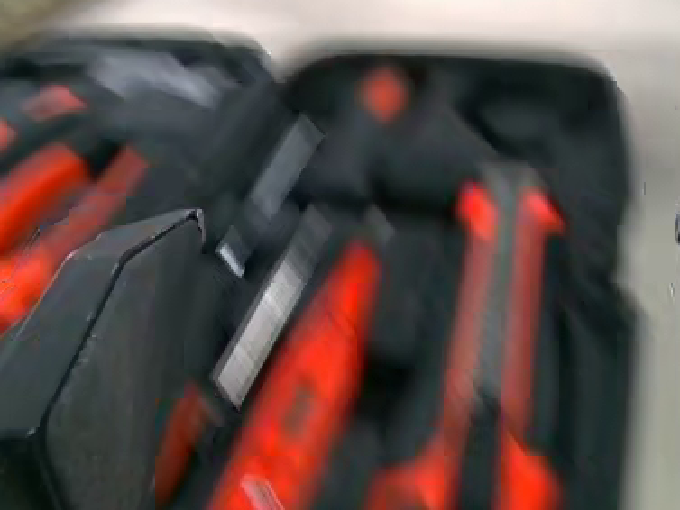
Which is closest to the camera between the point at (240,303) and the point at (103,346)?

The point at (103,346)

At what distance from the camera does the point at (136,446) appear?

0.078 m

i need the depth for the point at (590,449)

0.154 m

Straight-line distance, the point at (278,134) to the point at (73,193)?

0.077 m

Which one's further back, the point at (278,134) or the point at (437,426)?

The point at (278,134)

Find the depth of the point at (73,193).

0.255 m

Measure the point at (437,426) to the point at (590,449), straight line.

0.034 m

